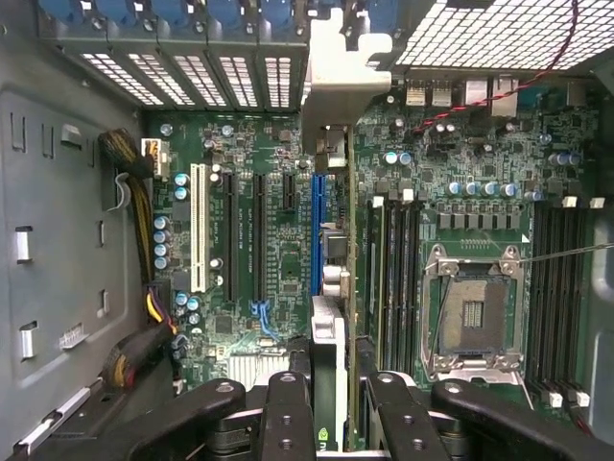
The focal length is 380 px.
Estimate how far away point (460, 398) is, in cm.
9.6
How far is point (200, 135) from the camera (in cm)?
26.2
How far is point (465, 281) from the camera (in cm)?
27.6
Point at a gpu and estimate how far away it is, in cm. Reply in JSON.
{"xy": [331, 327], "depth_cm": 13.5}
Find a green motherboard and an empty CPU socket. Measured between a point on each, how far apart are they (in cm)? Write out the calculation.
Green motherboard: at (250, 241), depth ≈ 26.8 cm
Empty CPU socket: at (475, 307), depth ≈ 27.9 cm
Difference across the image ≈ 17.2 cm
Depth difference = 27.9 − 26.8 = 1.1 cm
Total distance = √(difference across the image² + depth difference²) = √(17.2² + 1.1²) = 17.2 cm
